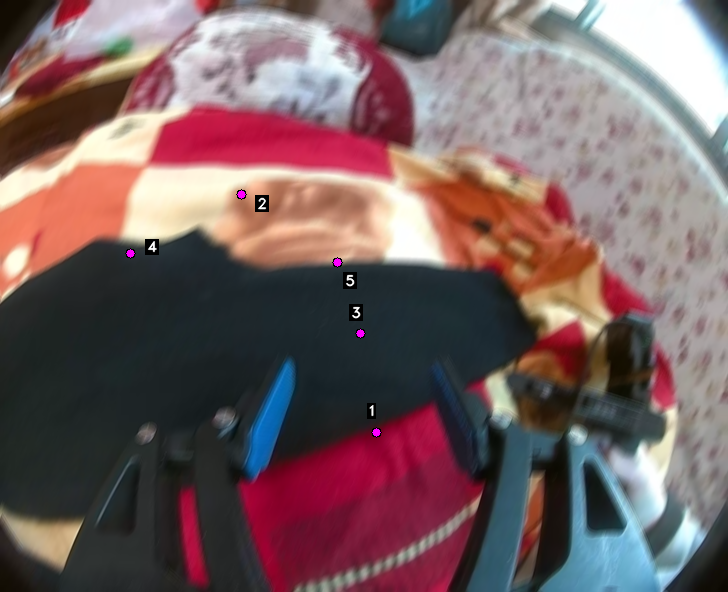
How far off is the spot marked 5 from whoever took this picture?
Around 21.7 centimetres.

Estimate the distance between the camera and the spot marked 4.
Around 12.5 centimetres.

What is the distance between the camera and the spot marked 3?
Around 18.9 centimetres.

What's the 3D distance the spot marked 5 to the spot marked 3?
Around 6.1 centimetres.

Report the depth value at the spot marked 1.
Around 17.4 centimetres.

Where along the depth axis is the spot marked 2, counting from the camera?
Around 20.9 centimetres.

